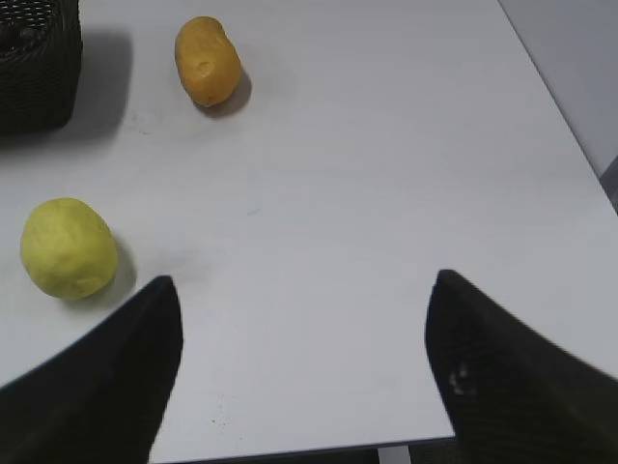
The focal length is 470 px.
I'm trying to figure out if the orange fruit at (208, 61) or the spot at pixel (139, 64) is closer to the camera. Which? The orange fruit at (208, 61)
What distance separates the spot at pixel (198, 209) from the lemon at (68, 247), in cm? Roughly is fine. About 11 centimeters
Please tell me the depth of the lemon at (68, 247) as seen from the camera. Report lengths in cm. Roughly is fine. About 31 centimeters
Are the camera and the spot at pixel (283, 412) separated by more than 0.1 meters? Yes
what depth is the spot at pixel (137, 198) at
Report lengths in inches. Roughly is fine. About 16 inches
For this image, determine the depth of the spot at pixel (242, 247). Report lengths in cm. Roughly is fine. About 37 centimeters
